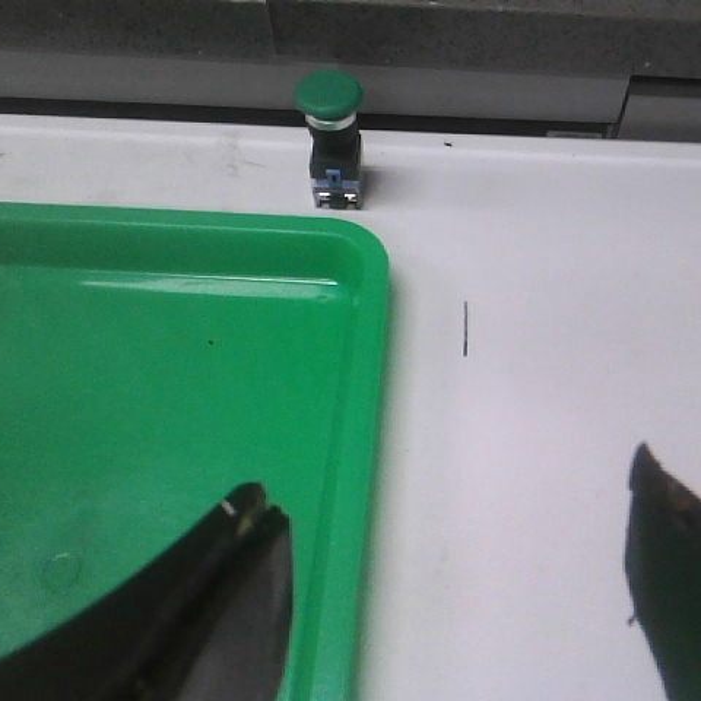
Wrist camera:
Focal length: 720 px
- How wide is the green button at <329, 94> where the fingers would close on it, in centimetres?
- 3.6 centimetres
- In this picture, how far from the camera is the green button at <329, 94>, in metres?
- 0.397 metres
